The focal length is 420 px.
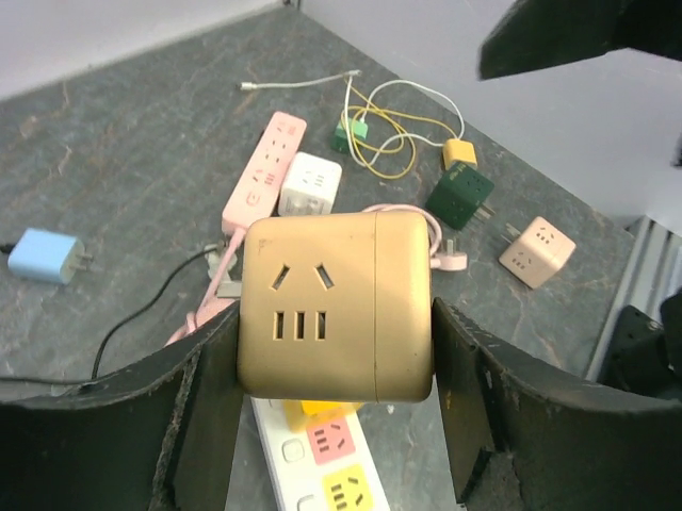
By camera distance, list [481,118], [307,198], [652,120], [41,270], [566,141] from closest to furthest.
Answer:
[41,270]
[307,198]
[652,120]
[566,141]
[481,118]

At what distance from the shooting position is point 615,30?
0.177 meters

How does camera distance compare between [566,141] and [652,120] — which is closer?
[652,120]

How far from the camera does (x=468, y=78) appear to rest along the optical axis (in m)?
0.679

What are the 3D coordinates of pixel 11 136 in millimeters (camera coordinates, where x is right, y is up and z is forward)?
(-368, 132, 453)

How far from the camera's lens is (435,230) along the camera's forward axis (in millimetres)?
504

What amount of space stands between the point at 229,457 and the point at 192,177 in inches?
16.63

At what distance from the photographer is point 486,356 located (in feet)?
0.300

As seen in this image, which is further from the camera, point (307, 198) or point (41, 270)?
point (307, 198)

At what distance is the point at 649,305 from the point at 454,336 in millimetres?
573

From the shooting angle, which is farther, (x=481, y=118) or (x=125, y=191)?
(x=481, y=118)

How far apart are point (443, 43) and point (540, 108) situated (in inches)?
7.33

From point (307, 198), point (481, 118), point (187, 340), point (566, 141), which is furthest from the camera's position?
point (481, 118)

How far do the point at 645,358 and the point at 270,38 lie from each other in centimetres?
68.0

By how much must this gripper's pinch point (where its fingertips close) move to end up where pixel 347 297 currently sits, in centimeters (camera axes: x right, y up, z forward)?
(0.2, 0.7, -3.0)

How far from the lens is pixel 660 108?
555 mm

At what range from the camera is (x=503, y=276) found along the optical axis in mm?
513

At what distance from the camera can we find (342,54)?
27.58 inches

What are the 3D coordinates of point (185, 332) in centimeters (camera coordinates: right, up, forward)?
(-13.7, -6.5, 35.5)

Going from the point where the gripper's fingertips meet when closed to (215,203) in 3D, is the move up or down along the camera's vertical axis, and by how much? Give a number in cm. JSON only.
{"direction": "up", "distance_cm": 7.8}

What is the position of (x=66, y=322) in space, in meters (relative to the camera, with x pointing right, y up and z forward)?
(-0.245, -0.057, 0.361)

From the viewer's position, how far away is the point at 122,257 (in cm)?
40.6

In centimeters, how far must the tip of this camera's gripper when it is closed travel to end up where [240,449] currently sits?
25.1

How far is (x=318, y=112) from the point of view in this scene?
600mm

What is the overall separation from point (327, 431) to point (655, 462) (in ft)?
1.042

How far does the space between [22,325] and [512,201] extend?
583 millimetres

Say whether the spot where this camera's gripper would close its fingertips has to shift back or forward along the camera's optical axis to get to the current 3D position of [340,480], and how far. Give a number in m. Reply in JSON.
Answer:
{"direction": "forward", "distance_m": 0.168}
